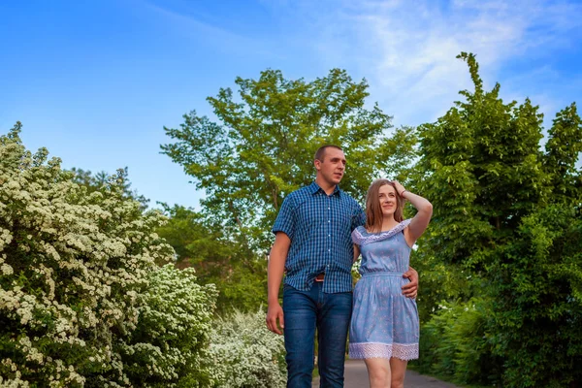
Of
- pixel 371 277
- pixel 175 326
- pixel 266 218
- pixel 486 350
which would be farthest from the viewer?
pixel 266 218

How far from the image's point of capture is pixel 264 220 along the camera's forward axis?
27344 millimetres

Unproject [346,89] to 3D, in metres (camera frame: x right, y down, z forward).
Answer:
(2.56, -4.78, 29.81)

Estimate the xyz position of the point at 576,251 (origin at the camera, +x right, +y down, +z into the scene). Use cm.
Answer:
(467, 94, 1062)

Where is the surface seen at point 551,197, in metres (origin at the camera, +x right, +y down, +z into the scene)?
(6.03, 0.08, 15.05)

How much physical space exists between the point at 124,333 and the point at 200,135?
24940mm

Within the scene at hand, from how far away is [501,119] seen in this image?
15359mm

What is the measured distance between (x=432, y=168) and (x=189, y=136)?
17.8 metres

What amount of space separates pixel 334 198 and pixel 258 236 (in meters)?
22.2

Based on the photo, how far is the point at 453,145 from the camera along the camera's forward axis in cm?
1518

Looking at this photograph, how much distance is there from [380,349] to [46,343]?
2815mm

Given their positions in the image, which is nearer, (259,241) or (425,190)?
(425,190)

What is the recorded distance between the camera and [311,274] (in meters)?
4.83

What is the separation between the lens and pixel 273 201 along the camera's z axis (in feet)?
93.0

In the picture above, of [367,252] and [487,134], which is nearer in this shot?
[367,252]

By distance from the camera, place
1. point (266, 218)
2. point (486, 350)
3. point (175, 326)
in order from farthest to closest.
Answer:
point (266, 218)
point (486, 350)
point (175, 326)

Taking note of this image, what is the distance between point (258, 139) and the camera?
92.1 ft

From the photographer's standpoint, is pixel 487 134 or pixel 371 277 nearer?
pixel 371 277

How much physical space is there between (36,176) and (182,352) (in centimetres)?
460

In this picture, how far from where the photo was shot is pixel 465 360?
15453mm

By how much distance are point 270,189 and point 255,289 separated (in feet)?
15.0

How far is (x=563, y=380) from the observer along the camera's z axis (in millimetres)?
10773

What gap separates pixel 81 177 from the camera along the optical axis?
4931 cm
